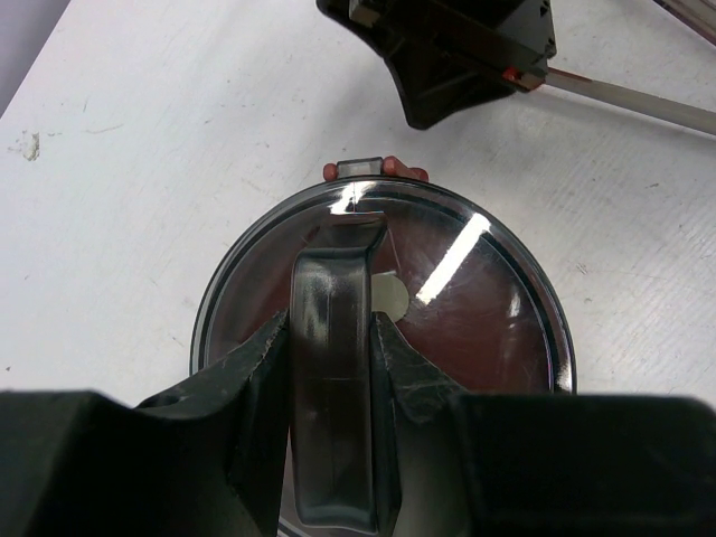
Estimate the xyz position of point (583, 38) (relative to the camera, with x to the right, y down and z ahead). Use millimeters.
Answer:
(152, -152, 283)

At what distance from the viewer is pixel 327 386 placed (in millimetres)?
121

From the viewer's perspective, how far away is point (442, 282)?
161mm

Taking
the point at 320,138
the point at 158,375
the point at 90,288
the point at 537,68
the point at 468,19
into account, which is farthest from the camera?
the point at 90,288

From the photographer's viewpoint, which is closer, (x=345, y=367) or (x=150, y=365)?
(x=345, y=367)

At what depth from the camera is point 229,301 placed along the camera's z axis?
172 millimetres

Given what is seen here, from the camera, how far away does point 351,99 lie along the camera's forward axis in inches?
12.70

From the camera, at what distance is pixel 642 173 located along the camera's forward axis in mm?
269

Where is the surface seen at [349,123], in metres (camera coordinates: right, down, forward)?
(0.000, -0.109, 0.322)

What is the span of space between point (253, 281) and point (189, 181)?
0.220 meters

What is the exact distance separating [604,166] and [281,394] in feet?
0.863

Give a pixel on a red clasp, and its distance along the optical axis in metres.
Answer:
(394, 167), 0.167 metres

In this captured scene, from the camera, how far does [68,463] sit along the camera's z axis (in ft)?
0.110

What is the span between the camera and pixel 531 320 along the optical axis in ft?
0.505

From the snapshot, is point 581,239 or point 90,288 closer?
point 581,239

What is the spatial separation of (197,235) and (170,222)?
2.8 cm

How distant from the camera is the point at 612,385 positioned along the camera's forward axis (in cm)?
26.4

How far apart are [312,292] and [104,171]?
1.111 feet
